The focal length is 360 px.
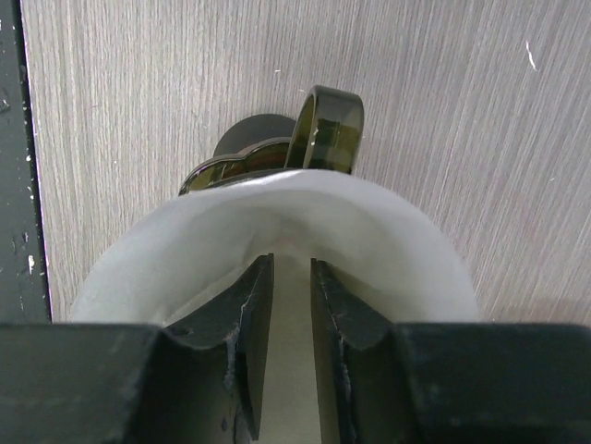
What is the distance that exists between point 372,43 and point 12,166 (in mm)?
288

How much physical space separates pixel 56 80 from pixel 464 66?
306mm

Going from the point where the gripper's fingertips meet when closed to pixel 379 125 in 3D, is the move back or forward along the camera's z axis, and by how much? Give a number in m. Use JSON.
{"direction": "forward", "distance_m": 0.143}

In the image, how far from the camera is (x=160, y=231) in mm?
89

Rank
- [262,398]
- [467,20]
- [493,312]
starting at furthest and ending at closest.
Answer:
[493,312]
[467,20]
[262,398]

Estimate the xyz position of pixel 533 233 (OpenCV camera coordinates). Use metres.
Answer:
(0.229, 0.012, 0.347)

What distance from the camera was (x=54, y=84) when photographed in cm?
25.6

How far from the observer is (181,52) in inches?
10.13

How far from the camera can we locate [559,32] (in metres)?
0.28

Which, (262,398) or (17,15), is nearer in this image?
(262,398)

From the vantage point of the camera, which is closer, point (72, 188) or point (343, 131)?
point (343, 131)

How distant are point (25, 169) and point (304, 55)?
230mm

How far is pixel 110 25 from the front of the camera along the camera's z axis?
247 mm

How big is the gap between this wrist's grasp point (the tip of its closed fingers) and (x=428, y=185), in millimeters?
210

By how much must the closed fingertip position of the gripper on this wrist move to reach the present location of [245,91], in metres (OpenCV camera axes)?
(-0.036, -0.116, 0.123)

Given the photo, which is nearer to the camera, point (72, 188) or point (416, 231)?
point (416, 231)

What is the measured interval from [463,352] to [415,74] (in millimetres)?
289

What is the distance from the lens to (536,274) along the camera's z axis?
1.199 ft

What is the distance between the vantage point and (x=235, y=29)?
0.839 feet

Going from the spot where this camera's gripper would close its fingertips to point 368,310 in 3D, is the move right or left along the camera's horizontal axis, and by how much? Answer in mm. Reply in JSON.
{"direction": "right", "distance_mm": 21}

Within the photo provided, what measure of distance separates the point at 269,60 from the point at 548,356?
0.27 meters

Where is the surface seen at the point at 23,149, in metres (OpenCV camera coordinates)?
(-0.206, -0.054, 0.269)

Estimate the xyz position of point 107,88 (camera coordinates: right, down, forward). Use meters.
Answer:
(-0.138, -0.097, 0.261)

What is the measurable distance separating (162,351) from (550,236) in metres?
0.41

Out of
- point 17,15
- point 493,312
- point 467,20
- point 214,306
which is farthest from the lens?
point 493,312

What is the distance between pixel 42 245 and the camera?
29.9 centimetres

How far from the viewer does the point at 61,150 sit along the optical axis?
273mm
